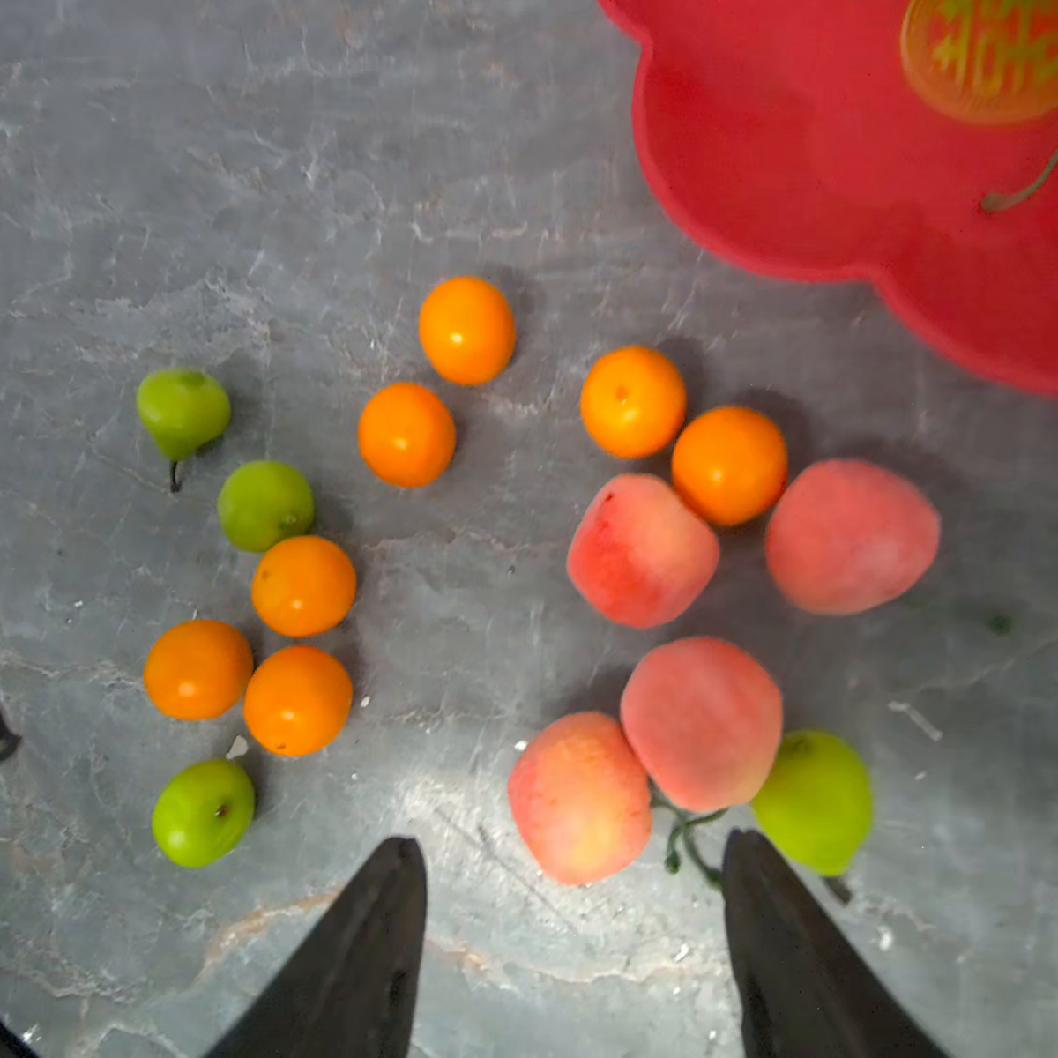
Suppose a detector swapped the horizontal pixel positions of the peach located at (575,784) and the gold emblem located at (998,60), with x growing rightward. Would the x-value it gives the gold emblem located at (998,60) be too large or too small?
too small
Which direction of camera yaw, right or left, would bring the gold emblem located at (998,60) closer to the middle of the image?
right
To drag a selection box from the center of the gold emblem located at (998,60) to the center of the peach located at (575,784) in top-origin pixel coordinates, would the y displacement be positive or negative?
positive
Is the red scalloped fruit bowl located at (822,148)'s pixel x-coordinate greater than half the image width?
yes
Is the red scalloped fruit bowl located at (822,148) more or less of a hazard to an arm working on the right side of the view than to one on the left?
more
